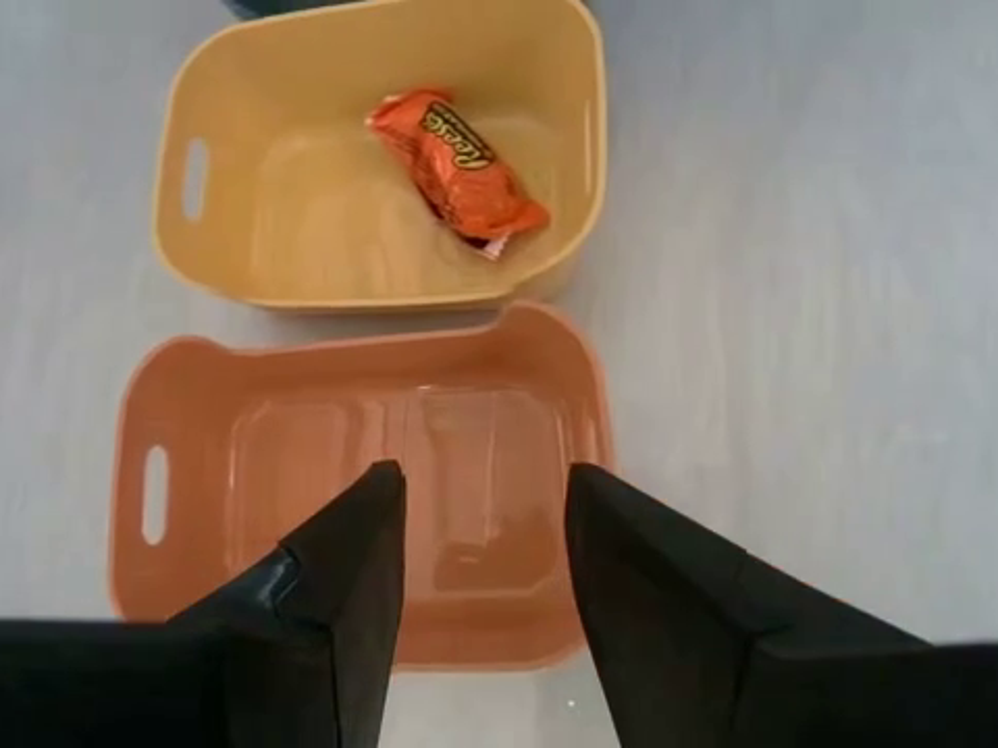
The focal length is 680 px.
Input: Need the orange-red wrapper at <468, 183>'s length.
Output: It comes to about 7.1 centimeters.
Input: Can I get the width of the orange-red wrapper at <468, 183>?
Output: About 3.0 centimeters.
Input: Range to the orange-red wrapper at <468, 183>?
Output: The orange-red wrapper at <468, 183> sits about 25.1 centimeters away.
